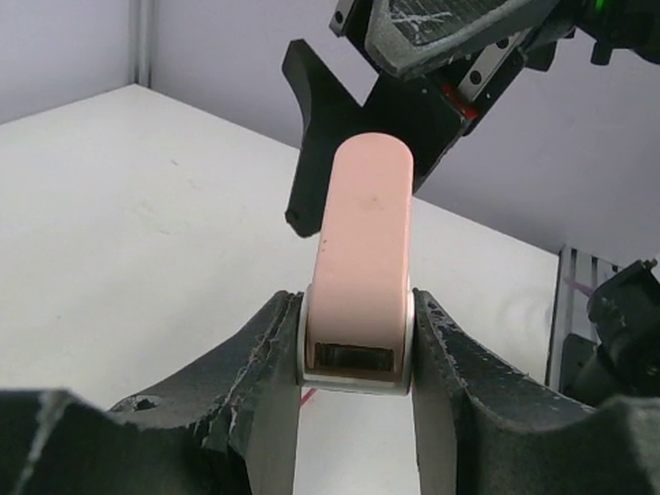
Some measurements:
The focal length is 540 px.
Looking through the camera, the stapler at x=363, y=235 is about 13.0 centimetres away.
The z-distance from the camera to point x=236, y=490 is 7.1 centimetres.
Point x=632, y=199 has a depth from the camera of 68.6 centimetres.
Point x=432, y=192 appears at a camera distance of 79.7 centimetres.
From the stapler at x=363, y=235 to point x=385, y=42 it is 5.6 centimetres.
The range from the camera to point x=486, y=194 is 76.1 centimetres.
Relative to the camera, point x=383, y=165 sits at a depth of 14.4 centimetres.
